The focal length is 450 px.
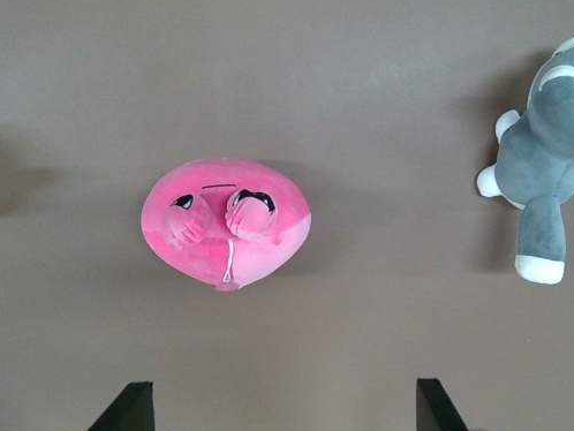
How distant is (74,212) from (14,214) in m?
0.081

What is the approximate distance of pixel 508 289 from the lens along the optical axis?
604mm

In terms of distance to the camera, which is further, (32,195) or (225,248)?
(32,195)

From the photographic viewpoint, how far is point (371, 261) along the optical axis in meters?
0.605

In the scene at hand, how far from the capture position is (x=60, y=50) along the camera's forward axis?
569 mm

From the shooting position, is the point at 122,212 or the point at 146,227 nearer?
the point at 146,227

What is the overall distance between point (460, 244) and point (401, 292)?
0.339 feet

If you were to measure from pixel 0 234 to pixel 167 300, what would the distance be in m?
0.238

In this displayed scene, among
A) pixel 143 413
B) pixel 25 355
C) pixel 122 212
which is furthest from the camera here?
pixel 25 355

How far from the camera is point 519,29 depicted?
0.535 meters

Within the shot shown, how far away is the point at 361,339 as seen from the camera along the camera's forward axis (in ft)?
2.067

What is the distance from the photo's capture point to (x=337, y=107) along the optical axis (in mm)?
567

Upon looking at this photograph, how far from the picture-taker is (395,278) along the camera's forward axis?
0.609m

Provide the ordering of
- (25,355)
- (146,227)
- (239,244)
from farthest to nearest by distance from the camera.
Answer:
(25,355) → (146,227) → (239,244)

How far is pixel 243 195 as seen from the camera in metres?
0.426

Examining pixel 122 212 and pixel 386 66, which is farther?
pixel 122 212

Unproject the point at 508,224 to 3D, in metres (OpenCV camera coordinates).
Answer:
(0.301, 0.012, 0.585)

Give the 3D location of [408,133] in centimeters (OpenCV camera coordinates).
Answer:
(15.7, -10.6, 56.8)

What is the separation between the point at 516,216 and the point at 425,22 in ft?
0.915

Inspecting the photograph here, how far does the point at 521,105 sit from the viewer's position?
0.553 metres

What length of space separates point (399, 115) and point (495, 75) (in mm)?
129

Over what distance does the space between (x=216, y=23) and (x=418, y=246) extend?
15.18 inches

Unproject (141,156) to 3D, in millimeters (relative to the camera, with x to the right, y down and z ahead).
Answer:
(-188, -77, 591)
